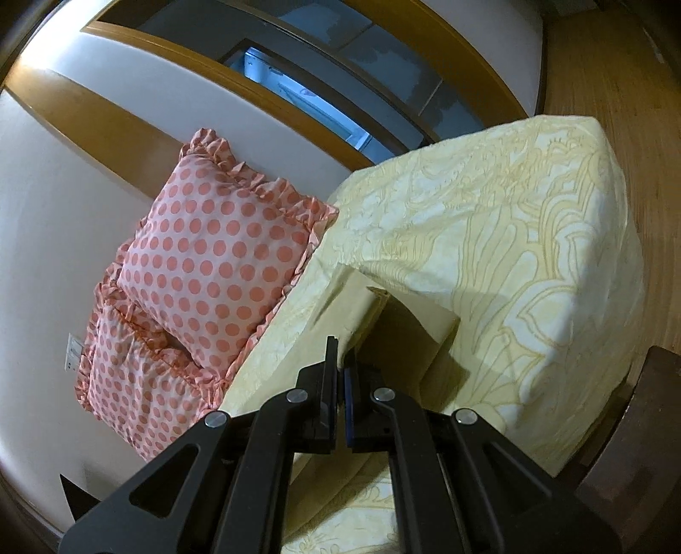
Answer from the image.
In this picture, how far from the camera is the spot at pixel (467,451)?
Approx. 5.3 cm
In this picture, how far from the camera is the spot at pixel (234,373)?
Approx. 46.5 cm
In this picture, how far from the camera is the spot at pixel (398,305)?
Approx. 15.1 cm
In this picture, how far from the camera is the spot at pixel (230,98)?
Approx. 54.5 cm
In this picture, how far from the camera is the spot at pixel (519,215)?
Approx. 12.4 cm
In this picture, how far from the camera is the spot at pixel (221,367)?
Approx. 48.2 cm
